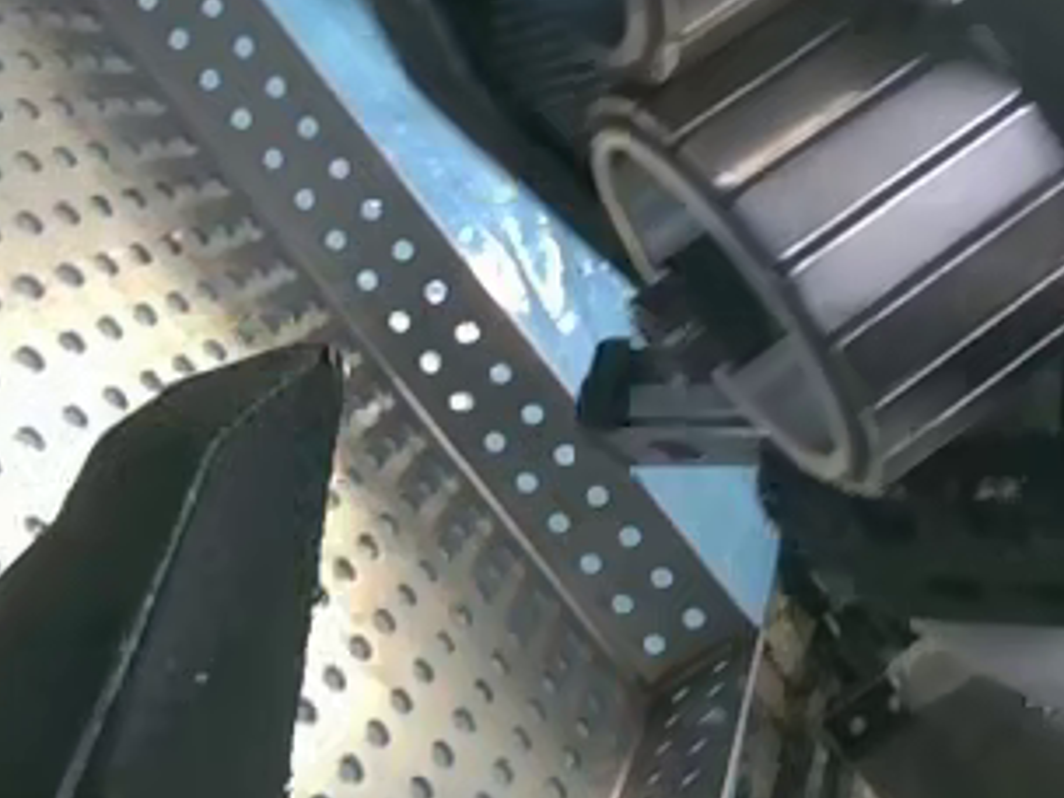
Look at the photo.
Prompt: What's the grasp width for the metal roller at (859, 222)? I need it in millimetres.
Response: About 28 mm

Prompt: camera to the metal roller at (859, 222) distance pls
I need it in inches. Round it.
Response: About 3 in

